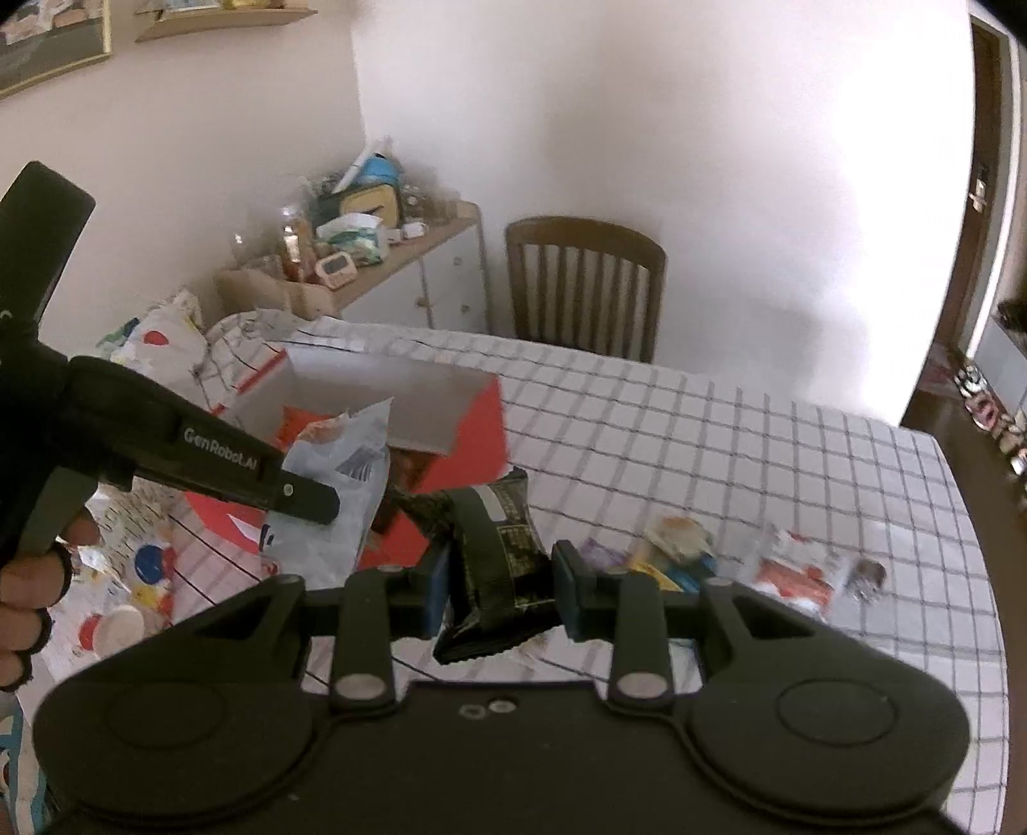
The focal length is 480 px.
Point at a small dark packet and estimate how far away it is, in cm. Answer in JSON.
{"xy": [500, 569], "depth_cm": 11.8}
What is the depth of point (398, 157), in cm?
113.6
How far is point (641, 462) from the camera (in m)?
0.46
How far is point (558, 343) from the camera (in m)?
1.28
